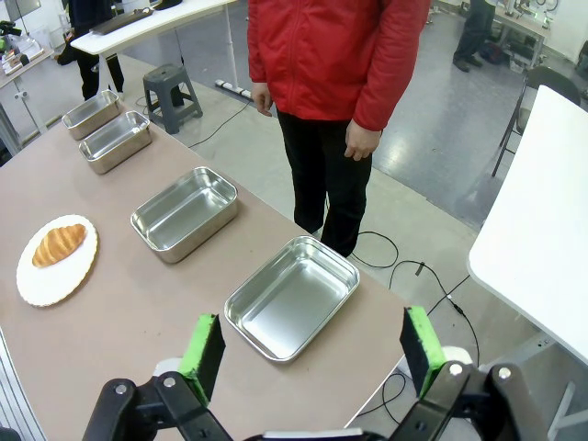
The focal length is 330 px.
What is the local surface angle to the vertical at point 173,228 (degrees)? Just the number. 83
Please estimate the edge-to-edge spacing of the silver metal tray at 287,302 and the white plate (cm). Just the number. 30.0
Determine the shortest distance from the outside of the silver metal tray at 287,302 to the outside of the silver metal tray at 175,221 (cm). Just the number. 12.5
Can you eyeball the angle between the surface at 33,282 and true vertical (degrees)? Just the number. 86
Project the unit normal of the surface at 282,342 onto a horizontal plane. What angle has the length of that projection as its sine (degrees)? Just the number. 3
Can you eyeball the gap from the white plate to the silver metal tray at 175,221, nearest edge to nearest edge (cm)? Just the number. 9.7
